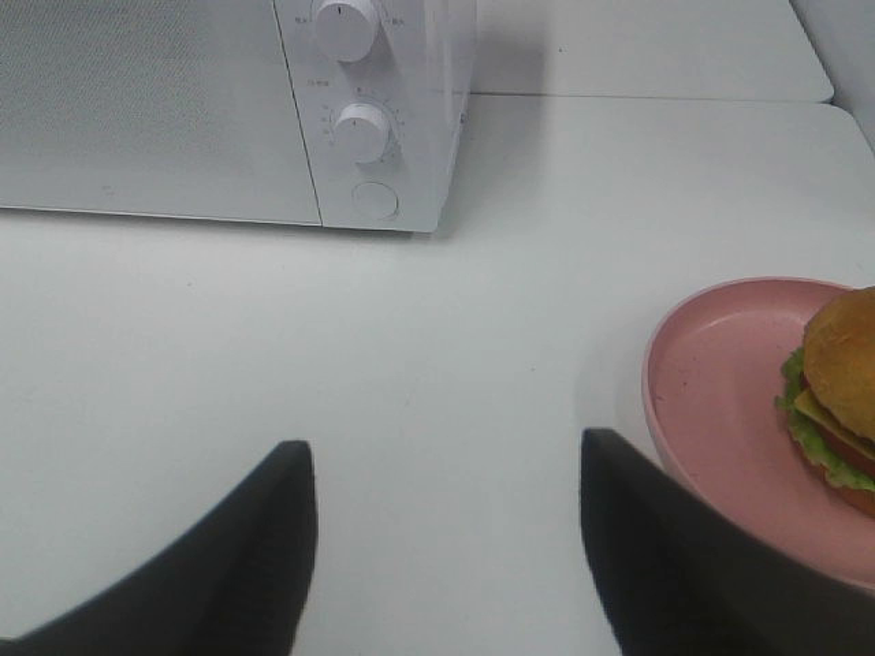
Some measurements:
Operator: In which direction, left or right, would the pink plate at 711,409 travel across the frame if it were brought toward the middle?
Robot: left
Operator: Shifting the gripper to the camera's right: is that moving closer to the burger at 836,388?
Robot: yes
